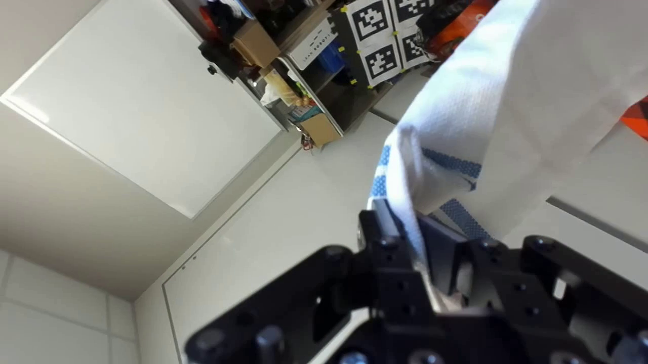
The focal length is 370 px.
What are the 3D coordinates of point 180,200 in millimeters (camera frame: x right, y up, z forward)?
(-944, -126, 2466)

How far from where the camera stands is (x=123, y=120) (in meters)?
2.074

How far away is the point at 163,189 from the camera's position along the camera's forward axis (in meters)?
2.375

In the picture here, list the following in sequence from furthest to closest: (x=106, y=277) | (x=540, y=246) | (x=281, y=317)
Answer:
(x=106, y=277)
(x=540, y=246)
(x=281, y=317)

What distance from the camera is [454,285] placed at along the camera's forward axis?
10.6 centimetres

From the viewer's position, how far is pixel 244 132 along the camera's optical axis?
7.956ft

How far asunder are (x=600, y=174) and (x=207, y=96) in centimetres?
195.8

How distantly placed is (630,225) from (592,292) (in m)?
1.492

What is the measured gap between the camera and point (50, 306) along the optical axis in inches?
83.29

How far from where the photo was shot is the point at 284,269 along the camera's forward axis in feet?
6.846

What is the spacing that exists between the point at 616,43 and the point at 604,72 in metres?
0.013

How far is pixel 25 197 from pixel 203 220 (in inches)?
39.52

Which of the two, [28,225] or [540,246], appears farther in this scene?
[28,225]

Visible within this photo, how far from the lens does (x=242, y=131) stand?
2414 millimetres

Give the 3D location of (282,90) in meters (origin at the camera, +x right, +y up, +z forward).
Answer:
(-0.230, 0.517, 2.103)

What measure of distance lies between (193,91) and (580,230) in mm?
1993

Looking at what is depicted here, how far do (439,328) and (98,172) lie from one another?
250.1 centimetres

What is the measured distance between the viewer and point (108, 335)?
2.258 metres

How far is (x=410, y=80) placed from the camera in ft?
7.601

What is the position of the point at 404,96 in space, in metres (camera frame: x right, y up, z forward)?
(0.498, 0.525, 2.273)

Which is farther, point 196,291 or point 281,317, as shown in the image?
point 196,291

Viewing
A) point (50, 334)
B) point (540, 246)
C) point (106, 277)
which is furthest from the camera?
point (106, 277)
